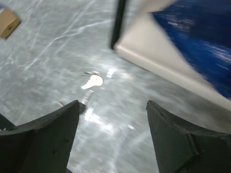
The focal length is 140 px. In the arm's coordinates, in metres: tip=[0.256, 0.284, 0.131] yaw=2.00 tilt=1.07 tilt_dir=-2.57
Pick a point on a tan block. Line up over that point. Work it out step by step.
Tan block: at (8, 22)
Spot straight below the gripper: (132, 106)
Offset right in the image ≈ -0.302 m
Offset up in the image ≈ 0.208 m
Image right, in the arm's axes = (cos(yaw), sin(yaw)) = (cos(2.00), sin(2.00)) = (-0.416, 0.909)
Image up, in the arm's axes = (-sin(yaw), cos(yaw)) = (-0.909, -0.416)
Move = offset right × image right + offset up × image up = -0.302 × (-0.416, 0.909) + 0.208 × (-0.909, -0.416) = (-0.063, -0.361) m
Goal = tip + move = (0.256, 0.284) + (-0.063, -0.361) = (0.193, -0.077) m
Length of the move = √((-0.063)² + (-0.361)²) = 0.366 m
Lined up before the move (within 0.02 m)? 0.366 ≥ 0.02, so no
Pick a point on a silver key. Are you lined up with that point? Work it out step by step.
Silver key: at (92, 81)
Spot straight below the gripper: (132, 106)
Offset right in the image ≈ -0.081 m
Offset up in the image ≈ 0.052 m
Image right, in the arm's axes = (cos(yaw), sin(yaw)) = (cos(2.00), sin(2.00)) = (-0.416, 0.909)
Image up, in the arm's axes = (-sin(yaw), cos(yaw)) = (-0.909, -0.416)
Move = offset right × image right + offset up × image up = -0.081 × (-0.416, 0.909) + 0.052 × (-0.909, -0.416) = (-0.014, -0.095) m
Goal = tip + move = (0.256, 0.284) + (-0.014, -0.095) = (0.242, 0.189) m
Length of the move = √((-0.014)² + (-0.095)²) = 0.096 m
Lined up (within 0.02 m)? 0.096 ≥ 0.02, so no
